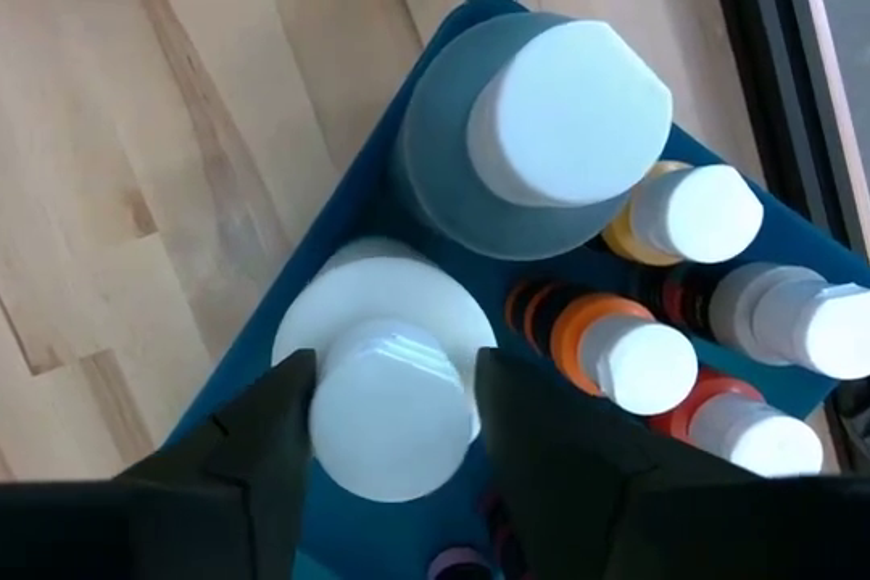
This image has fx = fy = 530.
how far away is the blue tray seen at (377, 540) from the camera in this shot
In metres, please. approx. 0.268 m
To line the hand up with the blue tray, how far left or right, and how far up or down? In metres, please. 0.001 m left, 0.159 m down
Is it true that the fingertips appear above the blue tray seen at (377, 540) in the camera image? yes
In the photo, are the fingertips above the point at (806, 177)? no
